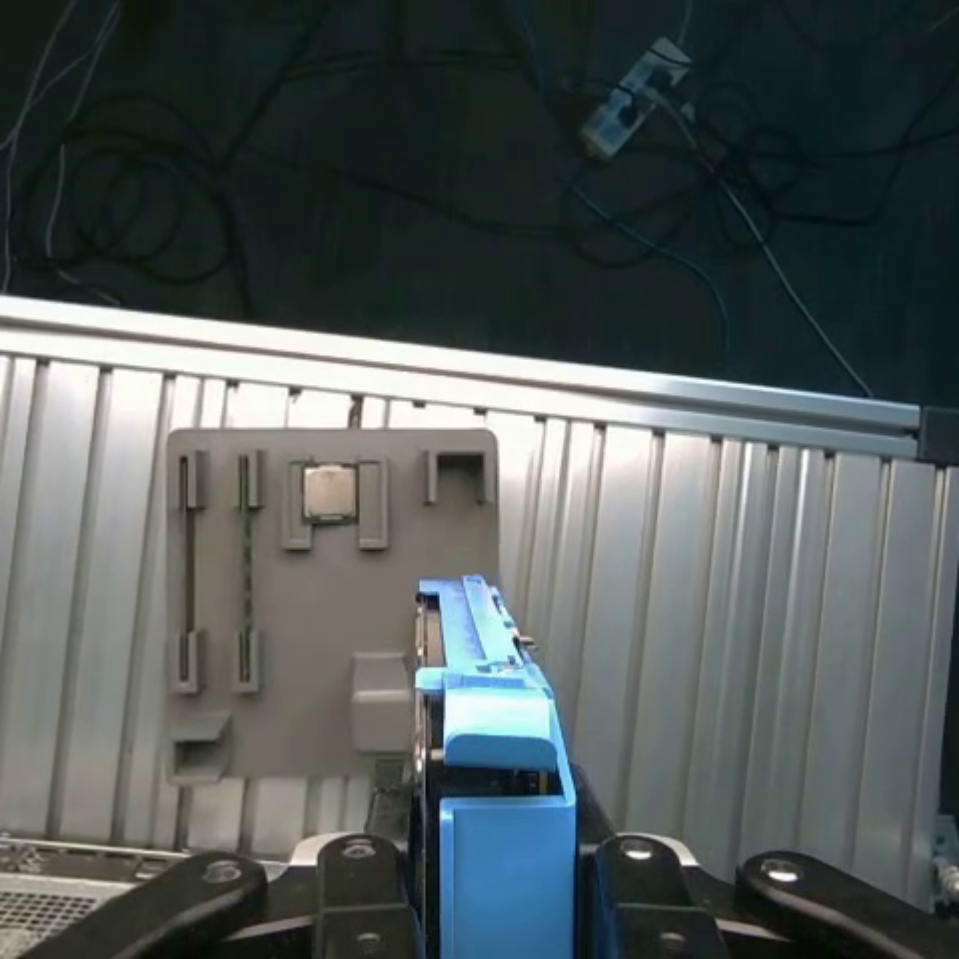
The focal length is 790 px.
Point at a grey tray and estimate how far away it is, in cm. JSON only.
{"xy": [262, 698], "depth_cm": 49.1}
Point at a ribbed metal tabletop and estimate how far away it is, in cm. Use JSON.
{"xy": [758, 598], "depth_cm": 52.5}
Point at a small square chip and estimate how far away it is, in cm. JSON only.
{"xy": [330, 490], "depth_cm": 48.9}
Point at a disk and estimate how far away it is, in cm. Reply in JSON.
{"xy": [492, 792], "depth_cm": 12.4}
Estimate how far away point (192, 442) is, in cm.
49.0
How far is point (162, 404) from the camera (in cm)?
50.2
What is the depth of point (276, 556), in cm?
49.2
